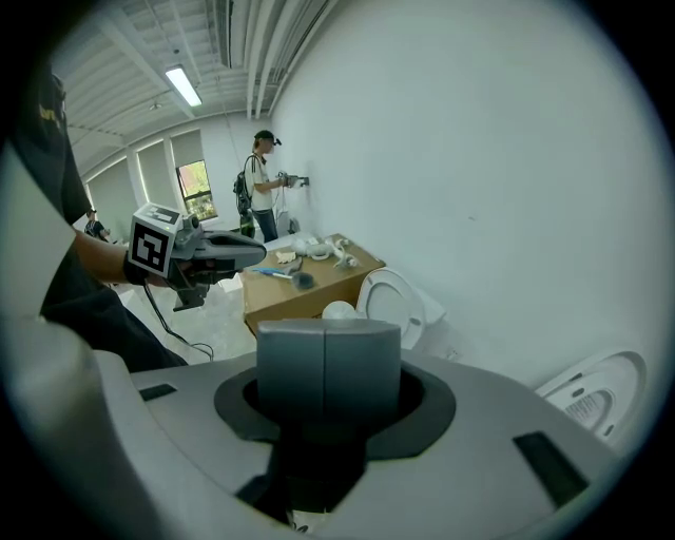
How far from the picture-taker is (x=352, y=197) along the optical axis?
1.114m

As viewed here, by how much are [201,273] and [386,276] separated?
60.7 centimetres

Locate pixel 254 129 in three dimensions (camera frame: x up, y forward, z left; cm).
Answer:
(341.3, 293.5, 203.7)

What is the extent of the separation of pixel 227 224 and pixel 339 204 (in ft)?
12.622

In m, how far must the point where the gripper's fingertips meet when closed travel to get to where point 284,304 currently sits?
0.698

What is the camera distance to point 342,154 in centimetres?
107.0

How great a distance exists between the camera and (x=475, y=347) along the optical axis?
541 mm

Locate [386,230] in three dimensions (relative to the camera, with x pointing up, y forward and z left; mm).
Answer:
(217, 906, -293)

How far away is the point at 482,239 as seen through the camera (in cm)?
45.5

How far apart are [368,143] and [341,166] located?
0.360 metres

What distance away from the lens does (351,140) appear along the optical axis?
92.9 centimetres

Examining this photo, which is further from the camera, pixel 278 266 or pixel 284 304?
pixel 278 266

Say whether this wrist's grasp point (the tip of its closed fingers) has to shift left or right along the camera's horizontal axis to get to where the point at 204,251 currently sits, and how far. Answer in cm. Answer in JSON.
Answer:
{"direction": "left", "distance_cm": 17.2}

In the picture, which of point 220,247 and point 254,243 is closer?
point 220,247

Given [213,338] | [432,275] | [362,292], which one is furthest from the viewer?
[213,338]

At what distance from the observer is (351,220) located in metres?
1.209

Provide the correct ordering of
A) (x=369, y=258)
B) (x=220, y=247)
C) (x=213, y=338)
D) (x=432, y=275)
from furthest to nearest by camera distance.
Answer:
(x=213, y=338) → (x=369, y=258) → (x=432, y=275) → (x=220, y=247)

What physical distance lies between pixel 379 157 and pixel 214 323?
6.633ft

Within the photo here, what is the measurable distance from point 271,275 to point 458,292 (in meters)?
0.982

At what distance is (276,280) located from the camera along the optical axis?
880mm

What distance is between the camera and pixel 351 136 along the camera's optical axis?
3.000ft

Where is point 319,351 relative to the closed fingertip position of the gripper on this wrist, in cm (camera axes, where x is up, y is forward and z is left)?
(1.4, -3.9, 0.1)

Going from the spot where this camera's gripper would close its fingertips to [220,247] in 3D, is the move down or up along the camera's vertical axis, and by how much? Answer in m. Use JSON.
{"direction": "up", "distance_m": 0.081}

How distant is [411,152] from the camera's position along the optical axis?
599 millimetres

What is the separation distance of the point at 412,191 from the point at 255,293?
37.03 inches

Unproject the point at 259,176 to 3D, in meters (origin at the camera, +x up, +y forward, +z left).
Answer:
(1.053, 1.603, 0.897)

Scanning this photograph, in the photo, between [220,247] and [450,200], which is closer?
[220,247]
